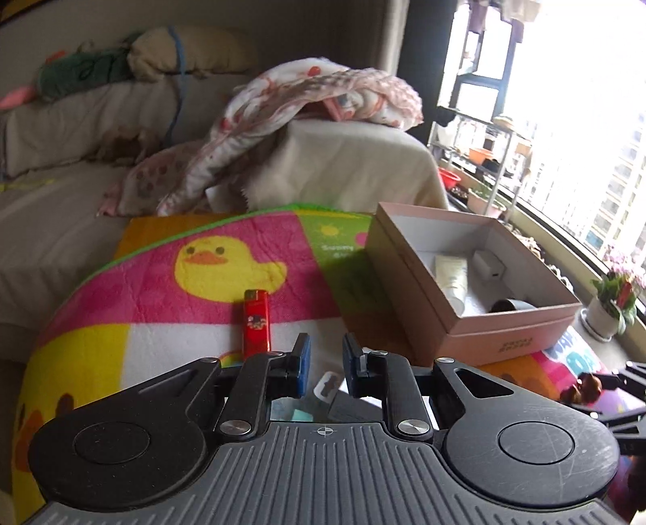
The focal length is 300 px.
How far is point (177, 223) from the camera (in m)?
0.384
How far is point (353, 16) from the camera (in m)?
0.703
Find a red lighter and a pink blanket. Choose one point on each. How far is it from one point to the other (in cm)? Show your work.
Red lighter: at (256, 341), depth ≈ 22.7 cm
Pink blanket: at (373, 95), depth ≈ 44.5 cm
Difference across the image ≈ 37.1 cm
Depth difference = 44.5 - 22.7 = 21.8 cm
Straight-line distance = √(difference across the image² + depth difference²) = √(37.1² + 21.8²) = 43.0 cm
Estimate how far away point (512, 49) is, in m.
1.713
